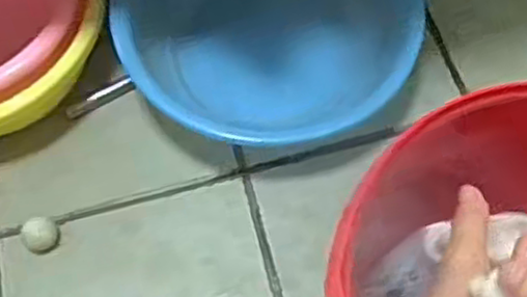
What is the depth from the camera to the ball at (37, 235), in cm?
82.8
